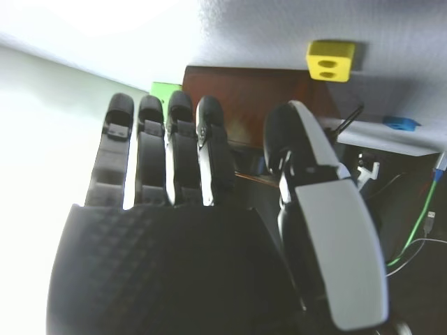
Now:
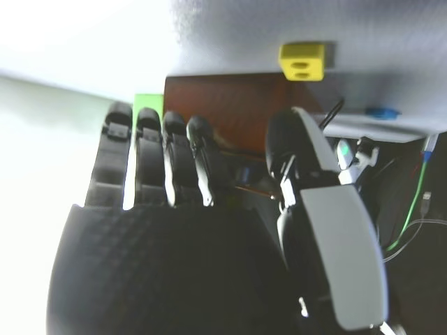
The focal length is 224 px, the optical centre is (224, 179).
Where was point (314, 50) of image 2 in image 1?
[344, 49]
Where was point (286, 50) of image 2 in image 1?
[315, 47]
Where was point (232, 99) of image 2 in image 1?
[252, 94]
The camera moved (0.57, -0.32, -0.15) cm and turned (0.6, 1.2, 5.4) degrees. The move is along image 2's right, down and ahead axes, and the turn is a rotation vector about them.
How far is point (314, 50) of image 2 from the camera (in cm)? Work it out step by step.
Same point in image 1: (344, 49)
Lens distortion: too large to triangulate
Estimated depth ≈ 11.2 cm
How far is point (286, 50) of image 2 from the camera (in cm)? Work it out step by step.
Same point in image 1: (315, 47)
Lens distortion: too large to triangulate
Estimated depth ≈ 11.7 cm
